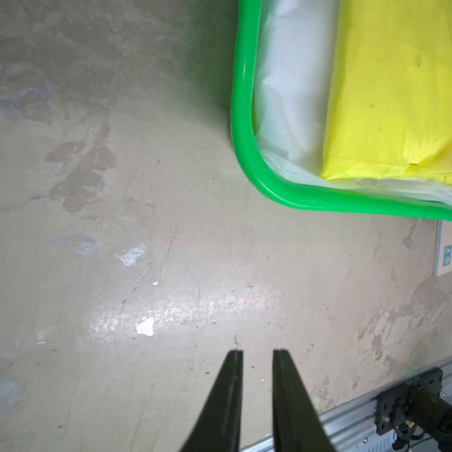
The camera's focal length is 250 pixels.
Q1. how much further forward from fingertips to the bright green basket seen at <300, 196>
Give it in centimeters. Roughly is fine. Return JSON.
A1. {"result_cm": 12}

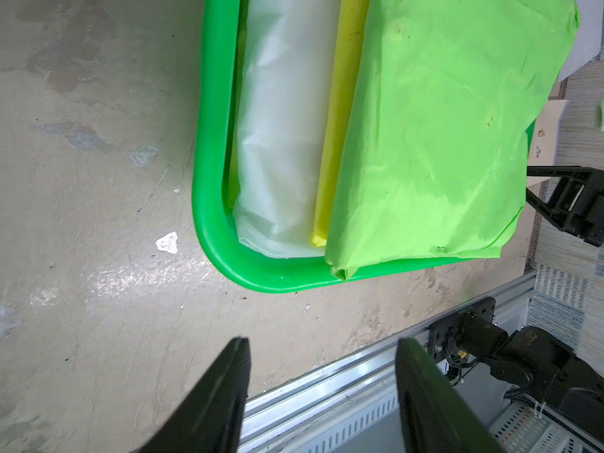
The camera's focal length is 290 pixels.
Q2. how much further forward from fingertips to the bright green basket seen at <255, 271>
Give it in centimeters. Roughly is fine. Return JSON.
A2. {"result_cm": 7}

